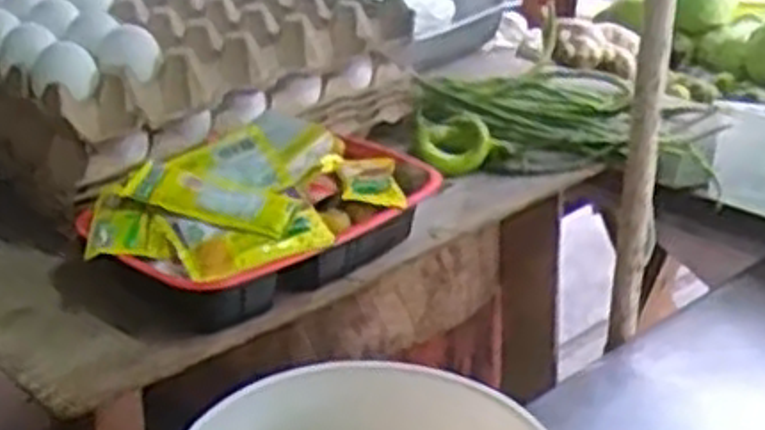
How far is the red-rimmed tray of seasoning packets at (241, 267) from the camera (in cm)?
69.5
